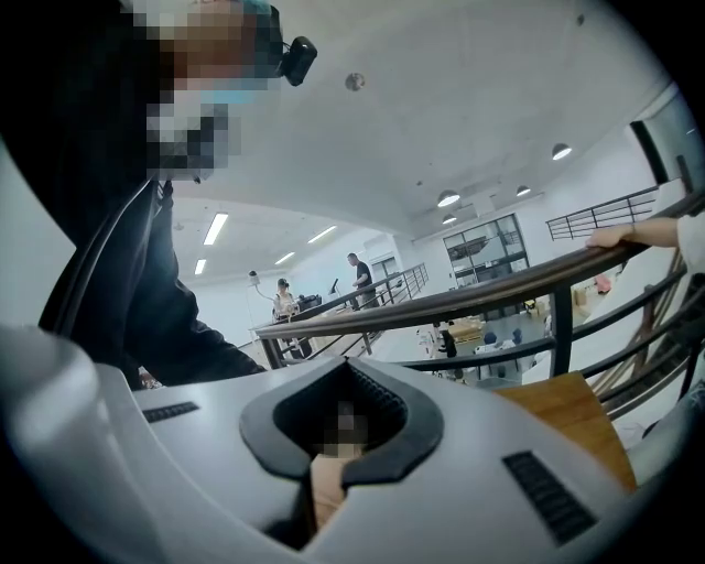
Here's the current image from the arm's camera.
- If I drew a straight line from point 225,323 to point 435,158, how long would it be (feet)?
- about 27.3 feet
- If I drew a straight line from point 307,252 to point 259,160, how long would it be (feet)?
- about 17.4 feet
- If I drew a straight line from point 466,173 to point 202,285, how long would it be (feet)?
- about 32.4 feet
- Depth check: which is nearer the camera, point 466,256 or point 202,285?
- point 202,285
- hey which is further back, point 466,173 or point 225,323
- point 225,323
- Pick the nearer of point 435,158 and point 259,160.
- point 259,160
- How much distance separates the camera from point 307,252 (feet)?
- about 21.7 feet
